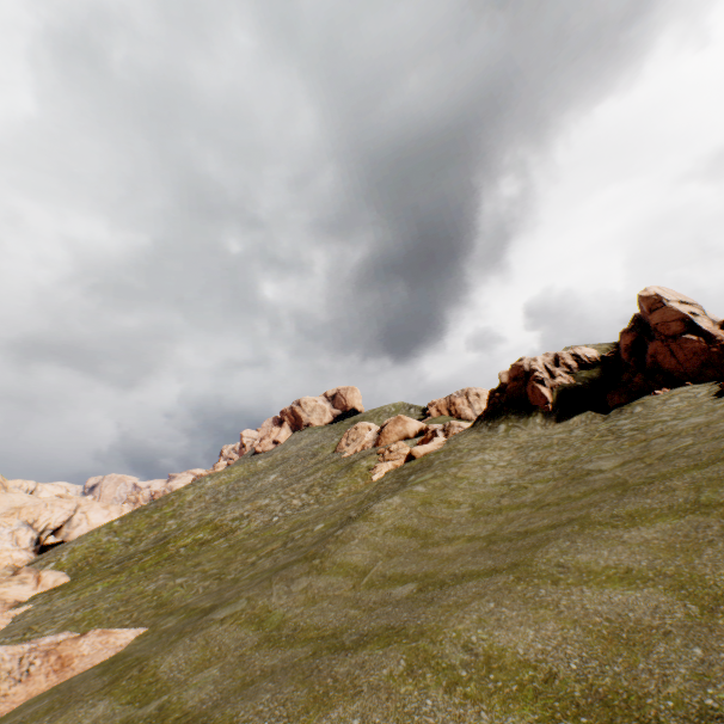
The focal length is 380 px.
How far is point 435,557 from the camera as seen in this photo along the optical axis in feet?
40.3

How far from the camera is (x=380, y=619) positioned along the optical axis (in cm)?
839

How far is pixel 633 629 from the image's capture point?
5.39 metres

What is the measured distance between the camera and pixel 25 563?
6454 cm

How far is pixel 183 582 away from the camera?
1002 inches

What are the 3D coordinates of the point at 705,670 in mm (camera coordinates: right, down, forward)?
(3851, 3473, 4227)

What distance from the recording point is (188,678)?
9.27 meters

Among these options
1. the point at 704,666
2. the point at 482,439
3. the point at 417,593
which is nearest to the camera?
the point at 704,666

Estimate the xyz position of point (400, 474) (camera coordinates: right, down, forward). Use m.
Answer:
(3.07, 8.93, 29.87)

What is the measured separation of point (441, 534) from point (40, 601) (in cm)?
4612

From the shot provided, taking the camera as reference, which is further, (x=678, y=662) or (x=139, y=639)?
(x=139, y=639)

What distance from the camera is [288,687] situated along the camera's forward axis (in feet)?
20.7

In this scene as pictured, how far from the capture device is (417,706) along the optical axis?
4.95 meters

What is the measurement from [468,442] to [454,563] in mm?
20455

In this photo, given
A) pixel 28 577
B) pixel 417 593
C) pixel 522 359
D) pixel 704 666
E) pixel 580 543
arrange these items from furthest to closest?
pixel 28 577 > pixel 522 359 > pixel 417 593 > pixel 580 543 > pixel 704 666

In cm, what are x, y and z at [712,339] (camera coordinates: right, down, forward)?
(2285, -135, 2451)

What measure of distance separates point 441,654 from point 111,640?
16.9 metres

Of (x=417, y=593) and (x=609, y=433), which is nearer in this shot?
(x=417, y=593)

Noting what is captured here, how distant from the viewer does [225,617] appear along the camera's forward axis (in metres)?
12.3

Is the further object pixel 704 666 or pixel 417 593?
pixel 417 593

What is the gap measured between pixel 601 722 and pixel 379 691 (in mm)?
2767

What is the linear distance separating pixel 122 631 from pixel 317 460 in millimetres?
61761

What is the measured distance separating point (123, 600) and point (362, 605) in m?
22.8
